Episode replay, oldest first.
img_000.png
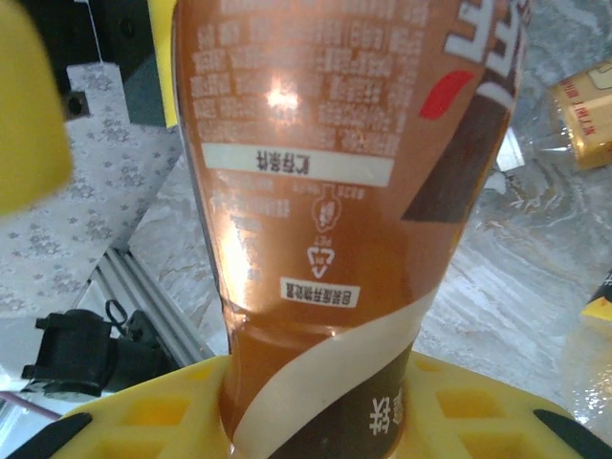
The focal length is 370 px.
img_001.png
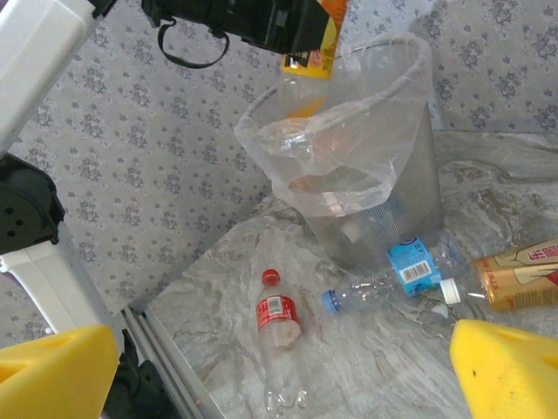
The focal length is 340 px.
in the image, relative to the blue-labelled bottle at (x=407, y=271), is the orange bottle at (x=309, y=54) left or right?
left
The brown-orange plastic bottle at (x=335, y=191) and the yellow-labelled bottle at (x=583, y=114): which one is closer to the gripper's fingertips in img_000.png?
the brown-orange plastic bottle
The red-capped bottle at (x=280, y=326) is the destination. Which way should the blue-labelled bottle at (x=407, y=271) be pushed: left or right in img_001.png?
left
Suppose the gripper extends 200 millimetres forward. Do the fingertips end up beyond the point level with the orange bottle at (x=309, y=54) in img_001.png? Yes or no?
no
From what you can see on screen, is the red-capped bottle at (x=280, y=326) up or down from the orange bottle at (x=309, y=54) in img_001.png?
down
